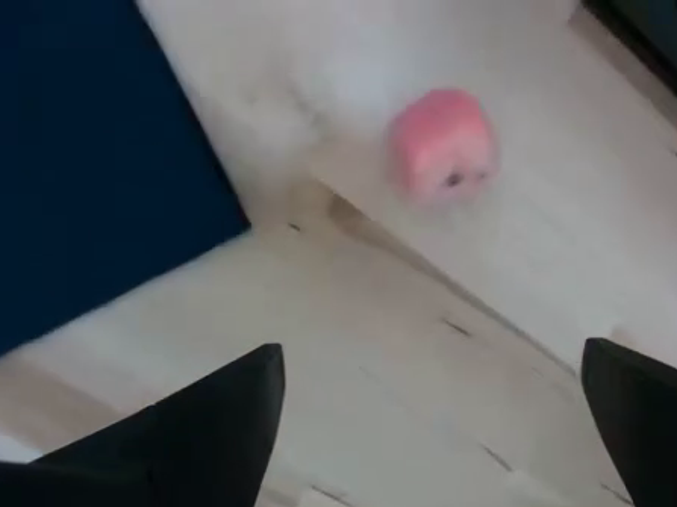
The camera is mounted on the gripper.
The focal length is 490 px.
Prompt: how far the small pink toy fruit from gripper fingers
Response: That's about 2.5 in.

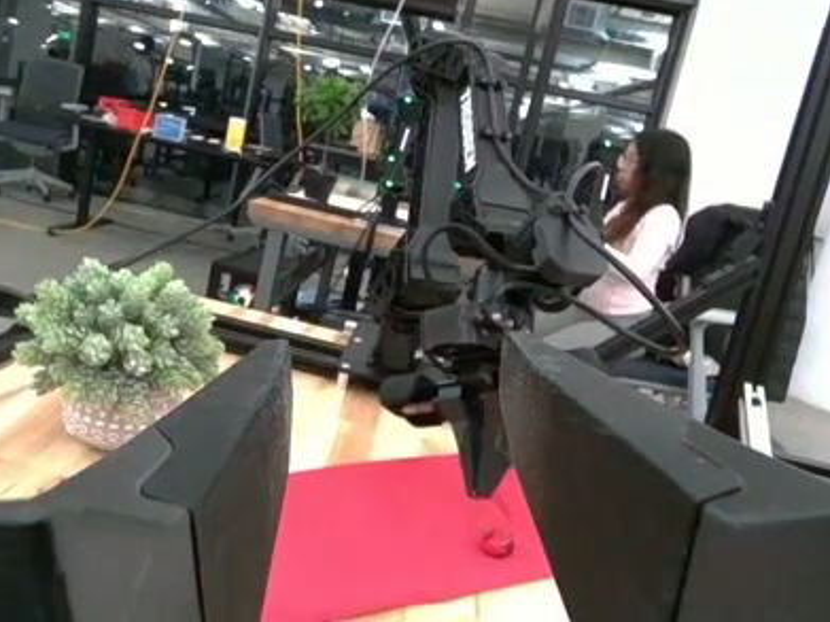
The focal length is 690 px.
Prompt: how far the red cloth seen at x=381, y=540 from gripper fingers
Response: That's about 16.5 in.

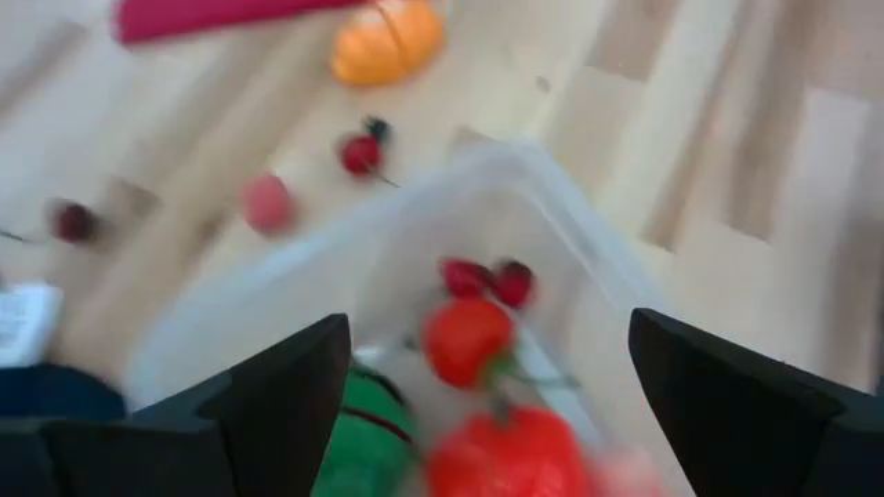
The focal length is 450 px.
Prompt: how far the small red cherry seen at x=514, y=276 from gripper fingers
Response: That's about 3.7 in.

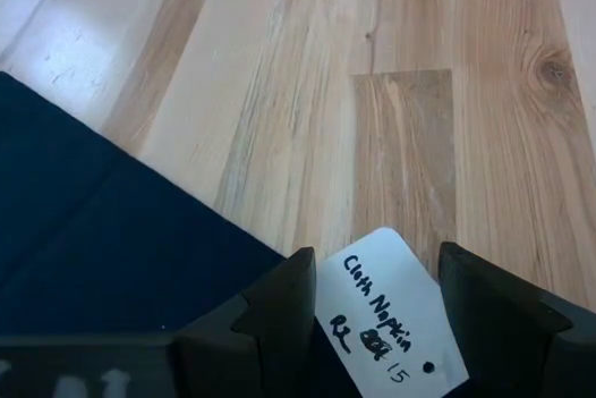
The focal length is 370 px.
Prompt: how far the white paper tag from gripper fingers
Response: That's about 0.5 in.

